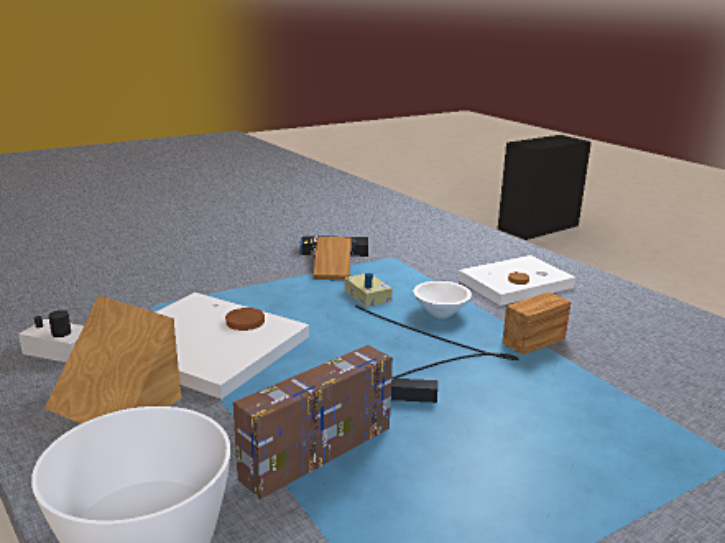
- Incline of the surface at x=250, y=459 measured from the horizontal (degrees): 90
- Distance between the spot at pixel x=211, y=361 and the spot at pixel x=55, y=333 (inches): 8
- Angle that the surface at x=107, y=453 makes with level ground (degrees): 77
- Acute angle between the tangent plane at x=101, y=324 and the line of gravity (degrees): 42
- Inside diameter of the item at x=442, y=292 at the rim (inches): 3
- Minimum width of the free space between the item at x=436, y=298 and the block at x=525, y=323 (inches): 3
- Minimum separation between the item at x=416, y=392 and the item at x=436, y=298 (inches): 7
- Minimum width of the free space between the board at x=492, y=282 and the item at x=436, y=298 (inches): 2
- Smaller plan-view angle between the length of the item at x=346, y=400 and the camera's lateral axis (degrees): 43
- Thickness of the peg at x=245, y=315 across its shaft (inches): 2
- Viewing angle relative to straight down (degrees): 68
